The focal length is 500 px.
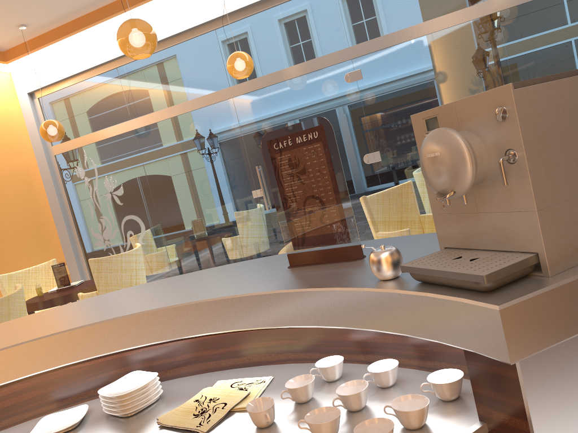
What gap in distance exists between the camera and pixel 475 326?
852 millimetres

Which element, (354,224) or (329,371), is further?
(354,224)

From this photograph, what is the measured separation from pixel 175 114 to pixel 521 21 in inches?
173

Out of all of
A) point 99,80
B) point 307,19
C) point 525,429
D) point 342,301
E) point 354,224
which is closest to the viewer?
point 525,429

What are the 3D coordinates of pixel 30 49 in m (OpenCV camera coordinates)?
(-3.58, -2.31, 6.92)

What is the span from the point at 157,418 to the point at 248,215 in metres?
5.45

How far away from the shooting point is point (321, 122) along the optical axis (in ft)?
4.56

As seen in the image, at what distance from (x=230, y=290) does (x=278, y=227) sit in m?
5.25

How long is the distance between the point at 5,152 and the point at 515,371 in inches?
313

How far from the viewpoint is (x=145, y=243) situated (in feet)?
24.4

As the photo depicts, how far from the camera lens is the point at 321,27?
602 cm

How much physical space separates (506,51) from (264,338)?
5.03 m

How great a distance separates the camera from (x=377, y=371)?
126cm

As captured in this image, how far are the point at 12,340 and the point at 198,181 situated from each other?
219 inches

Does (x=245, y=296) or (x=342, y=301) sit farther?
(x=245, y=296)

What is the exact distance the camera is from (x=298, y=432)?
3.65 ft

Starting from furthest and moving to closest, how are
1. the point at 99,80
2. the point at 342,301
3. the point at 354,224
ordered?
the point at 99,80, the point at 354,224, the point at 342,301

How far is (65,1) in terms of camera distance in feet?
19.7

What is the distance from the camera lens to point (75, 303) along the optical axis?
73.7 inches

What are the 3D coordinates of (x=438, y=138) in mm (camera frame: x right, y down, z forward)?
(277, -145, 926)

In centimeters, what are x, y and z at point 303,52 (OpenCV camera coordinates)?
(18, -202, 615)

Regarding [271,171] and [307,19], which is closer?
[271,171]

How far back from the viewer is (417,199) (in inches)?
235
